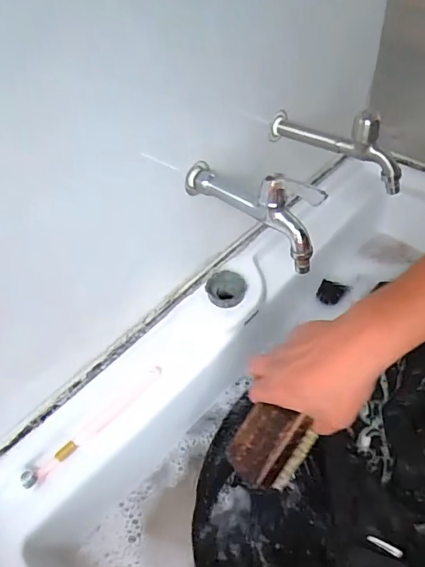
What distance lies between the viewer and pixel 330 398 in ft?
1.255

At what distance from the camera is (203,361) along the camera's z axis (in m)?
0.573

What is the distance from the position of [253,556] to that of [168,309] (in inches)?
11.73

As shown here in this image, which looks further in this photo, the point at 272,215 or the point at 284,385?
the point at 272,215

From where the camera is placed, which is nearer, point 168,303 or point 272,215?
point 272,215

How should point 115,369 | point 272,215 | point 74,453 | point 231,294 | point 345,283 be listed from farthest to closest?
point 345,283
point 231,294
point 115,369
point 74,453
point 272,215

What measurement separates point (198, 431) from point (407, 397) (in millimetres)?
273

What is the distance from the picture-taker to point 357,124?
0.498 meters

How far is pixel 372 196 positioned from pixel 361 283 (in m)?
0.162

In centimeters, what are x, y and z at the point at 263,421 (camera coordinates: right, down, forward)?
(5.1, 13.7, 45.2)

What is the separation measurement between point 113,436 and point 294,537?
234 mm

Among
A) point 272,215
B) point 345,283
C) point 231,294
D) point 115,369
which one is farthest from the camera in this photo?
point 345,283

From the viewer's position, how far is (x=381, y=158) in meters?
0.511

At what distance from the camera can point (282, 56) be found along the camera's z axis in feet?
4.697

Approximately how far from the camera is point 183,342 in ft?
1.887

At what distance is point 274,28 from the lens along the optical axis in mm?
1275

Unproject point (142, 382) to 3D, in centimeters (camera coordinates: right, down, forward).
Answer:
(-8.4, 11.9, 54.4)

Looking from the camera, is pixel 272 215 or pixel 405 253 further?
pixel 405 253

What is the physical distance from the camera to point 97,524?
53.8cm

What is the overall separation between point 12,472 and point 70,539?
0.117 meters

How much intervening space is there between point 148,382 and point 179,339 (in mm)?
66

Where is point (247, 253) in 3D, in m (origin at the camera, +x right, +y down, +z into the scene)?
(0.052, -0.044, 0.662)

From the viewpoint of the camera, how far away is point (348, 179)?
2.534 ft
